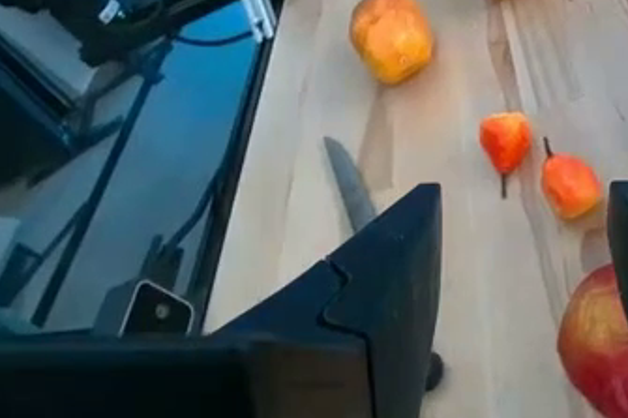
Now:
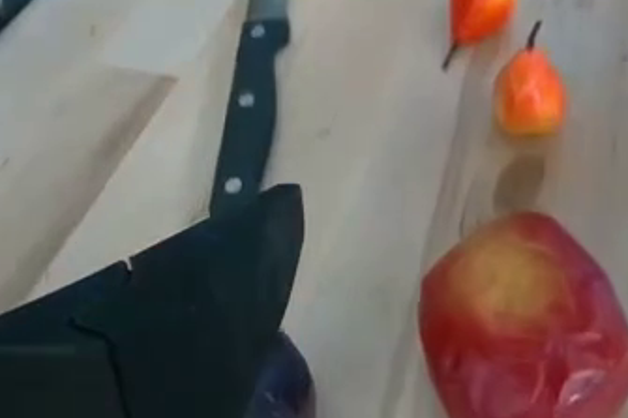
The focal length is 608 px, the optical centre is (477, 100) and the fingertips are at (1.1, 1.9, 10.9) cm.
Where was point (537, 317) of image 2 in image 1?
out of view
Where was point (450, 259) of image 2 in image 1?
[566, 322]
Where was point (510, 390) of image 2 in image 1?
out of view
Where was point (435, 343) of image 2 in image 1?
[582, 381]
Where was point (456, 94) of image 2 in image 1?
[522, 210]
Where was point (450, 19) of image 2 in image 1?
[491, 161]
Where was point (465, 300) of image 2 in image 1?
[585, 343]
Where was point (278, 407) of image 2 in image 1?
out of view
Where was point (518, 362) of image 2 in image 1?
out of view
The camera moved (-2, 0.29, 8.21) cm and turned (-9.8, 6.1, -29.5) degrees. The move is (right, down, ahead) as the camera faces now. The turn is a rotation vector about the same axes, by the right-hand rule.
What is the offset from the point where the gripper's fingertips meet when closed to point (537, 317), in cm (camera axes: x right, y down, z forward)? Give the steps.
Same point in image 1: out of view, so can't triangulate
Depth ≈ 14.7 cm
Right of the camera = (x - centre x) × depth / focal length = (537 - 477) × 14.7 / 608 = 1.5 cm
Down from the camera = (y - centre y) × depth / focal length = (317 - 100) × 14.7 / 608 = 5.2 cm
Offset = (right, down, depth) - fingertips = (1.5, 5.2, 14.7) - (1.1, 1.9, 10.9) = (0.4, 3.3, 3.8) cm
Between the fingers? no
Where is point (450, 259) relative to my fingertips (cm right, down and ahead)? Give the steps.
Same point in image 1: (566, 322)
Lens distortion: small
Corrected for the turn = (566, 322) rotated by (9.8, -6.1, 29.5) degrees = (411, 212)
Disparity in y = 212 - 259 = -47 px
Pixels from centre = 212 - 100 = 112 px
Depth = (focal length × move down - pixels from centre × move ahead) / disparity = (608 × 0.29 - 112 × 8.21) / (-47) = (176.32 - 919.52) / (-47) = -743.2 / (-47) = 15.8 cm
Right of the camera = (x - centre x) × depth / focal length = (450 - 477) × 15.8 / 608 = -0.7 cm
Down from the camera = (y - centre y) × depth / focal length = (259 - 100) × 15.8 / 608 = 4.1 cm
Offset = (right, down, depth) - fingertips = (-0.7, 4.1, 15.8) - (1.1, 1.9, 10.9) = (-1.8, 2.2, 4.9) cm
Between the fingers? no
